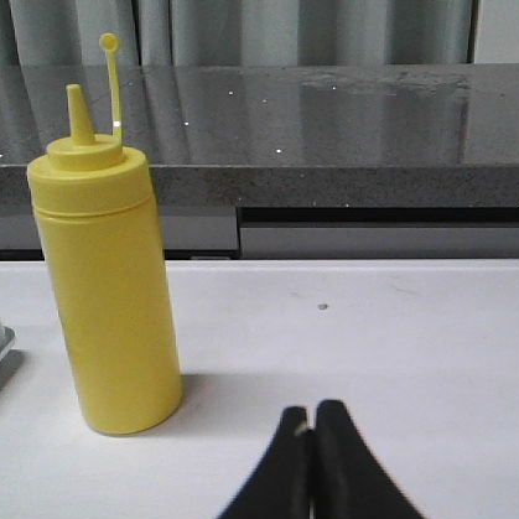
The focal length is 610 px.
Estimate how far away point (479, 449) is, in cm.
36.0
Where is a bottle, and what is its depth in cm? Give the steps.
Position in the image: (108, 291)
Endpoints: (44, 252), (159, 224)
Size in pixels = sqrt((159 - 44)^2 + (252 - 224)^2) = 118 px
True size: about 6.0 cm
Distance from the camera = focal length * true size / size in pixels = 610 * 6.0 / 118 = 31.0 cm
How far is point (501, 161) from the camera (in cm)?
55.1
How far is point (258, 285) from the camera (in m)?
0.548
